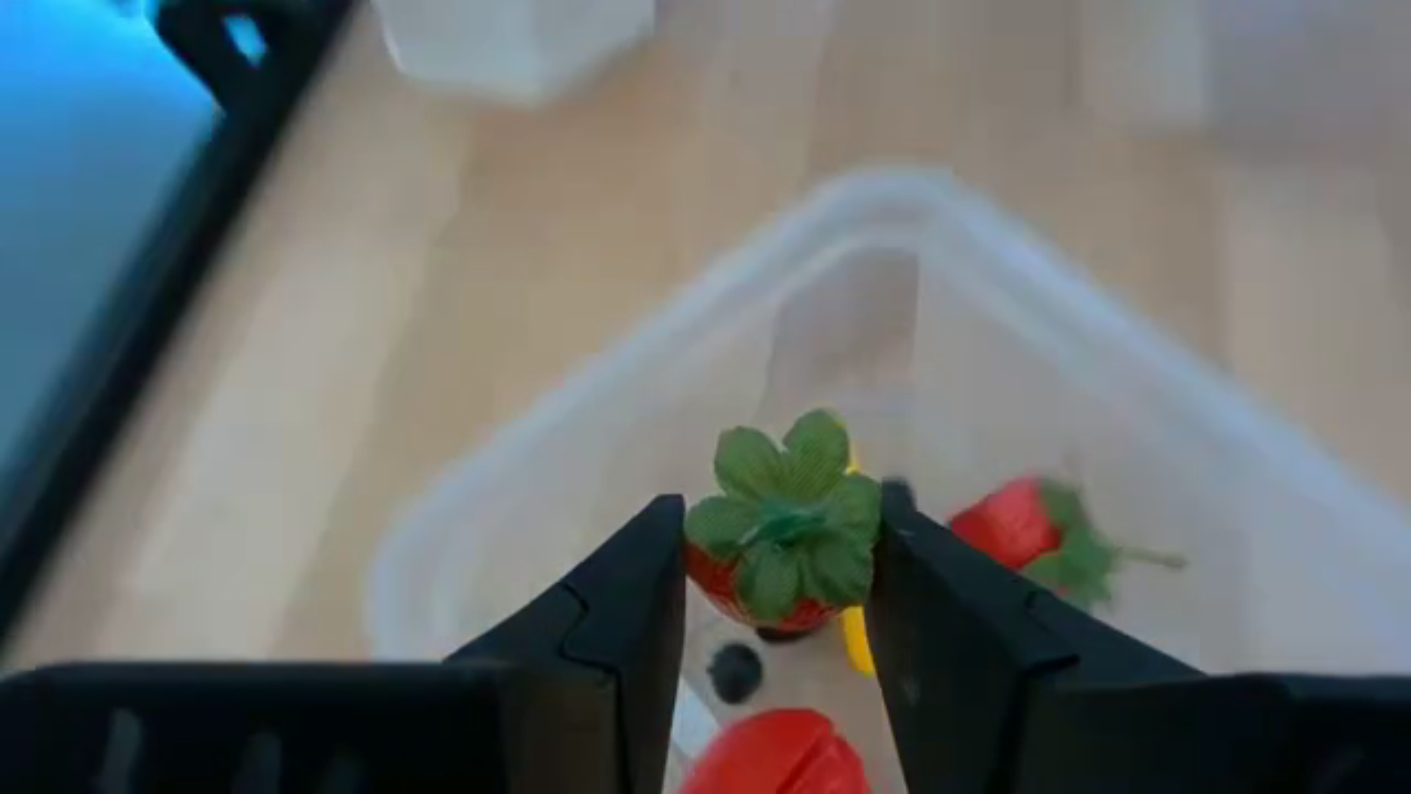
Hey, which is nearer the camera, the dark berry or the red strawberry? Answer in a sentence.
Answer: Of the dark berry and the red strawberry, the one in front from the camera's view is the red strawberry.
